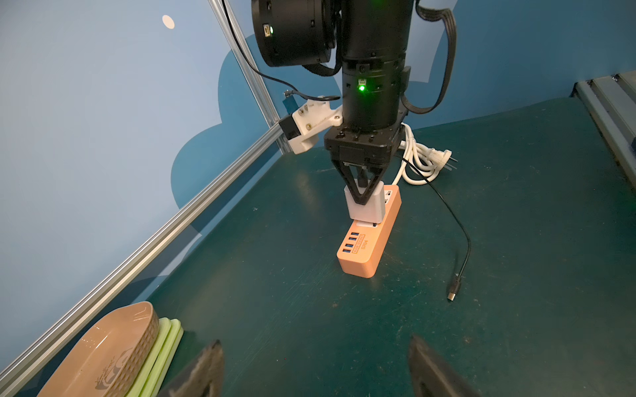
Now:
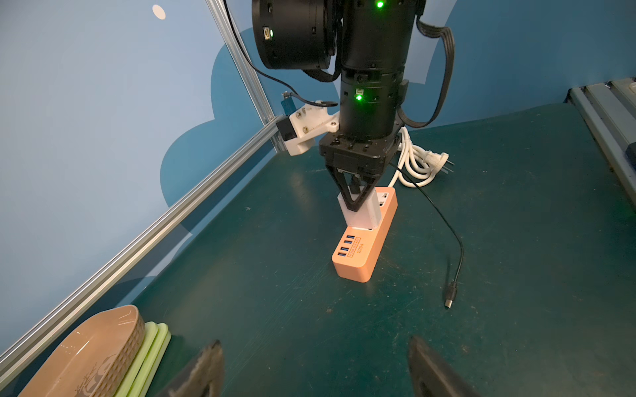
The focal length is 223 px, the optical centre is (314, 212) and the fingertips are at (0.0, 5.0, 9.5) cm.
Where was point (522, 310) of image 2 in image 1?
[524, 302]
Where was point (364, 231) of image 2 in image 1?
[369, 227]
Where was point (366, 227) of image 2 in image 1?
[372, 222]
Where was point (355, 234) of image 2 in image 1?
[360, 231]
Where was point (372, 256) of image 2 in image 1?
[376, 252]
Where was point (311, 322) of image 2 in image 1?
[317, 316]
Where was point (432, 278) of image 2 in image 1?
[436, 272]
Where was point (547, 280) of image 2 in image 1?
[550, 273]
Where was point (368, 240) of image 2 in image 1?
[372, 236]
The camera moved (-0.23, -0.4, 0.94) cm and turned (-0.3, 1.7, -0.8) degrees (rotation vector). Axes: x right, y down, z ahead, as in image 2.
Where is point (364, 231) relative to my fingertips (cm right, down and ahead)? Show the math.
Same point in image 1: (369, 227)
Lens distortion: small
With the camera's turn undone = (369, 227) rotated by (0.3, -1.7, 0.8) degrees = (362, 226)
Disparity in y = 226 - 231 = -5 px, too small to triangulate
Estimated depth ≈ 31.1 cm
Right of the camera ≈ 7.0 cm
Down from the camera ≈ 2.4 cm
Offset = (right, down, depth) - fingertips = (7.0, 2.4, 31.1) - (0.0, 5.0, 9.5) = (7.0, -2.6, 21.6) cm
If I closed now, would that point be between the fingertips? no
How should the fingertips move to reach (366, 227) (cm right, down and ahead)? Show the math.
Same point in image 1: (372, 222)
Lens distortion: small
With the camera's turn undone = (372, 222) rotated by (0.3, -1.7, 0.8) degrees = (365, 222)
Disparity in y = 222 - 227 = -5 px, too small to triangulate
Estimated depth ≈ 31.2 cm
Right of the camera ≈ 7.3 cm
Down from the camera ≈ 1.9 cm
Offset = (right, down, depth) - fingertips = (7.3, 1.9, 31.2) - (0.0, 5.0, 9.5) = (7.3, -3.1, 21.7) cm
If I closed now, would that point be between the fingertips? no
